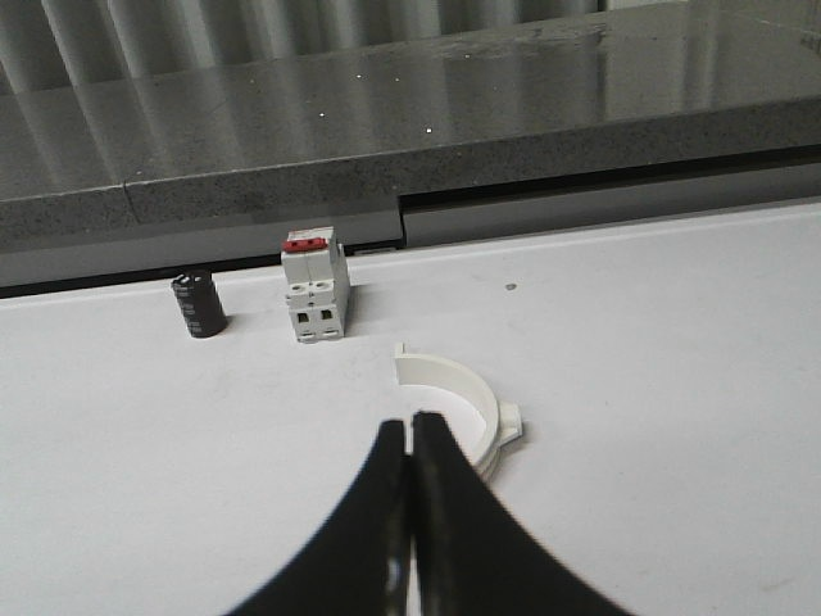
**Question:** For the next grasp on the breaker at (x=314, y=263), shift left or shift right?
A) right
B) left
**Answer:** B

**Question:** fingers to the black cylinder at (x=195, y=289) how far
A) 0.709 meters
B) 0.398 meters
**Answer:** B

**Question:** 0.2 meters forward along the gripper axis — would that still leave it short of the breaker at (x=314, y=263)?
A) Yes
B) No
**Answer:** A

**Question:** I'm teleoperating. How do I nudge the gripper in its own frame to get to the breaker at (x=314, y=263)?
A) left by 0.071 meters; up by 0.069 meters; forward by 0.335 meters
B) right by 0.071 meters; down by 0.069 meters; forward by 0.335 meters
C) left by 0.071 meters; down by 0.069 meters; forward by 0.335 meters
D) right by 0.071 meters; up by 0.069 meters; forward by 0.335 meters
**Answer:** C

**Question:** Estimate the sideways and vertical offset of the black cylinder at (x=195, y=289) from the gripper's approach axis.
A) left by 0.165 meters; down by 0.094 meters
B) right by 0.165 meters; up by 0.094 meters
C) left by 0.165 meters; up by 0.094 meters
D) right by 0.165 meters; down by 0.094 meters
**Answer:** A

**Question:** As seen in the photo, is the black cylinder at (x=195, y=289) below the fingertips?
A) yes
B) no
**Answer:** B

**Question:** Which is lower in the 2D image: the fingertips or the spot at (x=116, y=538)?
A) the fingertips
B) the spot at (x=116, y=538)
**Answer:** B

